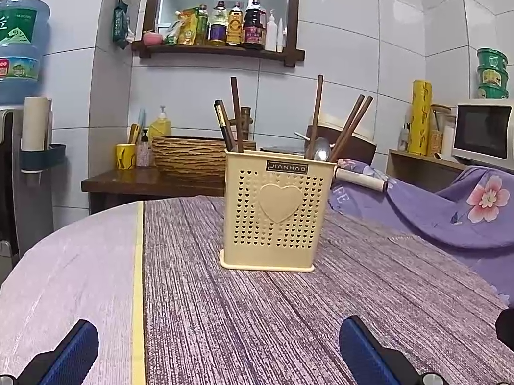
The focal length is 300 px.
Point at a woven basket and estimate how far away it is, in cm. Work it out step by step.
Location: (185, 157)
Edge pixels: (186, 179), (189, 137)
Size in the image = √((189 − 186)² + (179 − 137)²) = 42 px
Real size ≈ 13.9 cm
Depth = focal length × real size ÷ size in the image = 300 × 13.9 ÷ 42 = 99.3 cm
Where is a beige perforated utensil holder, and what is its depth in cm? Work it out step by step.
Location: (275, 194)
Edge pixels: (225, 209), (323, 214)
Size in the image = √((323 − 225)² + (214 − 209)²) = 98 px
Real size ≈ 13.1 cm
Depth = focal length × real size ÷ size in the image = 300 × 13.1 ÷ 98 = 40.1 cm
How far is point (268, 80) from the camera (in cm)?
123.4
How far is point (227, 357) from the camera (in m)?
0.242
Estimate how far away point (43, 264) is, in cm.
36.5
